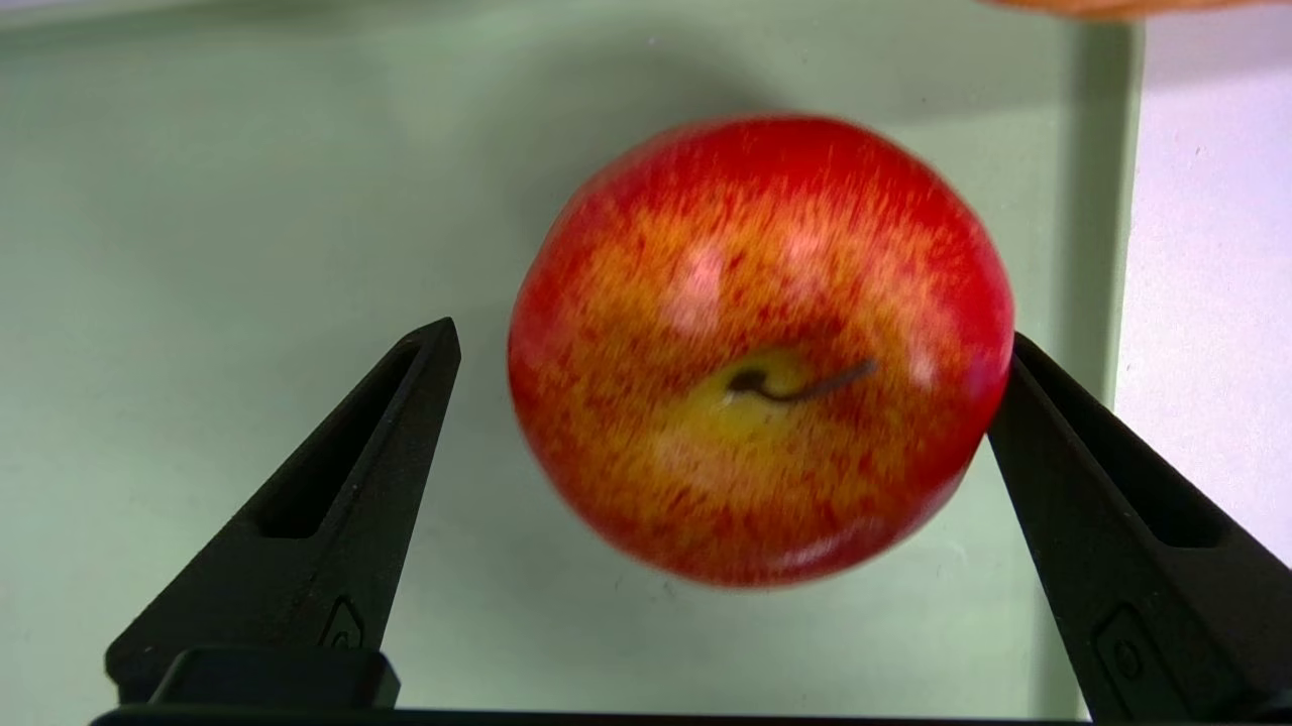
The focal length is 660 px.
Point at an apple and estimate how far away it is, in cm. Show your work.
Position in the image: (760, 339)
Edge pixels: (647, 561), (871, 131)
Size in pixels = sqrt((871 - 647)^2 + (561 - 131)^2) = 485 px
Real size ≈ 6.8 cm
Distance from the camera = focal length * real size / size in pixels = 660 * 6.8 / 485 = 9.3 cm
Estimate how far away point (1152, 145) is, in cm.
14.6
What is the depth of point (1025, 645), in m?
0.18
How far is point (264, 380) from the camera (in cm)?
15.7
